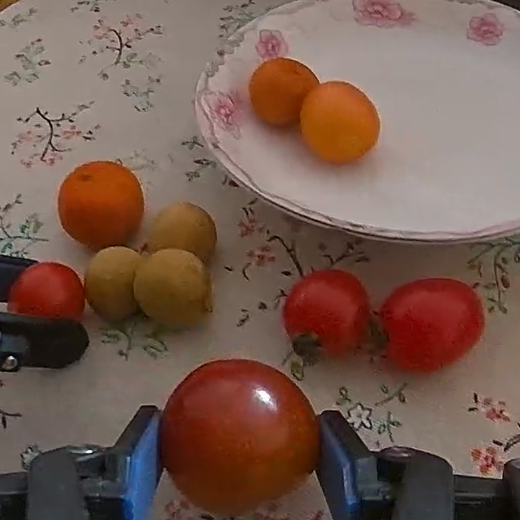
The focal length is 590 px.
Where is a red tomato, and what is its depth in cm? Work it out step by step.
Location: (237, 423)
Edge pixels: (170, 473), (303, 393)
Size in pixels = √((303 − 170)² + (473 − 393)²) = 155 px
Real size ≈ 3.6 cm
Distance from the camera = focal length × real size / size in pixels = 590 × 3.6 / 155 = 13.7 cm
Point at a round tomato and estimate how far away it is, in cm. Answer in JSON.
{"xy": [49, 288], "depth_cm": 20.1}
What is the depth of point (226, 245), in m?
0.235
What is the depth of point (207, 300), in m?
0.205
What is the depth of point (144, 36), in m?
0.345
